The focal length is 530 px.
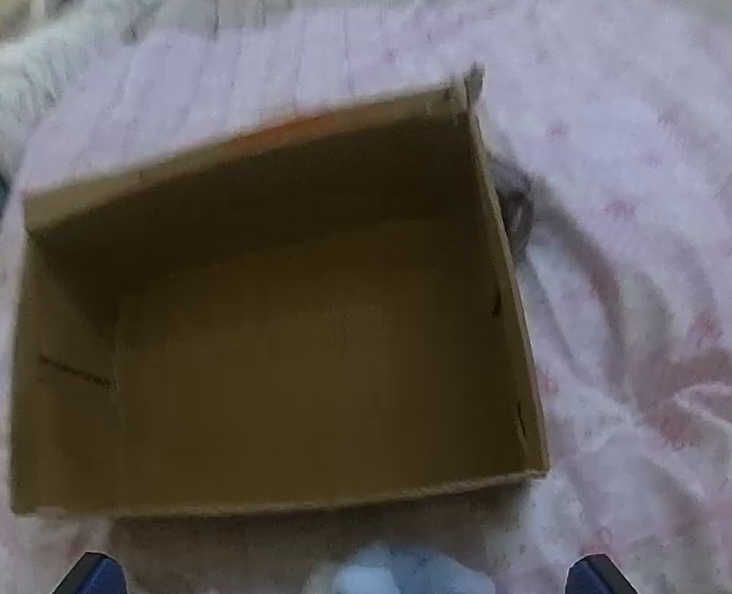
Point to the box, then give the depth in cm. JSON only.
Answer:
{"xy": [67, 363], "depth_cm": 30.9}

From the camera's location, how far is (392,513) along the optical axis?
26.2 cm

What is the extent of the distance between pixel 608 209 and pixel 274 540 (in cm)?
33.5

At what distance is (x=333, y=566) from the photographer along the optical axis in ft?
0.72

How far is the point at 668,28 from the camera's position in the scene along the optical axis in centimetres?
63.0

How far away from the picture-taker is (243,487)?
0.30 metres

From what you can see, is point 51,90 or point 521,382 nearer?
point 521,382

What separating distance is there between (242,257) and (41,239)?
0.463ft

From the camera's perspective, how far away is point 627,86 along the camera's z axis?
52.3cm

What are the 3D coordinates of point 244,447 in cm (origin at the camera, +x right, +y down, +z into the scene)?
(-7.6, 9.2, 31.4)

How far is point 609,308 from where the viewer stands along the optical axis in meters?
0.33

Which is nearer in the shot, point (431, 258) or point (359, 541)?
point (359, 541)

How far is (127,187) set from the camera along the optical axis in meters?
0.28

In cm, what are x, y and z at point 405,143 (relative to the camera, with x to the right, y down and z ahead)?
(2.1, -8.3, 27.7)

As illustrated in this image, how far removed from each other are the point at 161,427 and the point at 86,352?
76 mm

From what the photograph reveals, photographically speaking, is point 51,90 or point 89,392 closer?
point 89,392

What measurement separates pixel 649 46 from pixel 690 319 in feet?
1.65

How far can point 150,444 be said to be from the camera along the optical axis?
32.9 cm
